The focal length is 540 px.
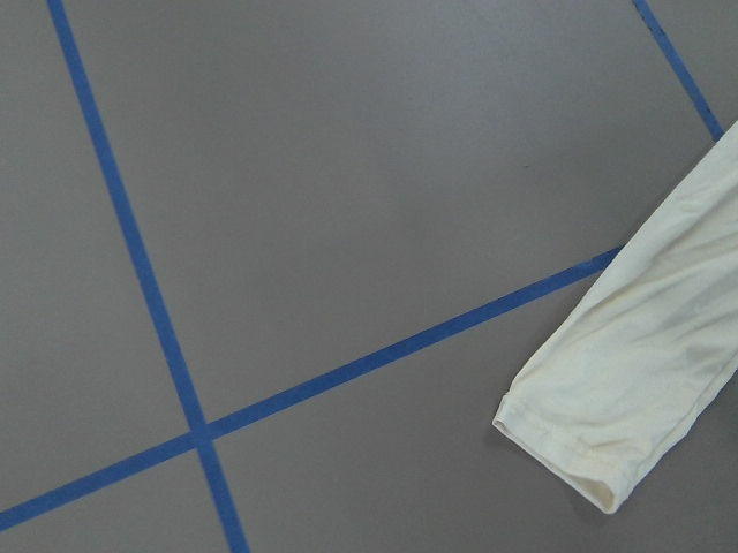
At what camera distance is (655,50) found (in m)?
0.40

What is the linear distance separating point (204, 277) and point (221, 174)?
0.07 metres

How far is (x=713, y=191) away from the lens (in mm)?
364

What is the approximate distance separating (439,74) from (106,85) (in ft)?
0.75

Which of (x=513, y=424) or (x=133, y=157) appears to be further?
(x=133, y=157)

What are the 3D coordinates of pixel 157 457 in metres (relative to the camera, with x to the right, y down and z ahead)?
(-0.124, 0.104, 0.314)

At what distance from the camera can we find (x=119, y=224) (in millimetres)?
342

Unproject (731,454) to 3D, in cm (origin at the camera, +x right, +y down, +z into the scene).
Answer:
(22.7, 11.0, 33.5)

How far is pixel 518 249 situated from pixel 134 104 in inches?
10.84

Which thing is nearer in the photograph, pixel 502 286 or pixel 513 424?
pixel 513 424

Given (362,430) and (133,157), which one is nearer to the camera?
(362,430)

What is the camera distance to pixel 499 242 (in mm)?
356

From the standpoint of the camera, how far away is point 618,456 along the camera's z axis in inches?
12.56

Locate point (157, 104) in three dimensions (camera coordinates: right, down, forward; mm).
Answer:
(-143, -119, 362)

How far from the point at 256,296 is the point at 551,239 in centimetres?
19.8

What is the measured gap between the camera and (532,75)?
385 mm

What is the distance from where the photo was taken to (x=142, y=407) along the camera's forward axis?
31.9 cm

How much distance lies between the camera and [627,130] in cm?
38.0

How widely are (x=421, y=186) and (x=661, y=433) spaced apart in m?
0.22

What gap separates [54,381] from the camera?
1.047 feet

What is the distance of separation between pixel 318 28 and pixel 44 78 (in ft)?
0.62
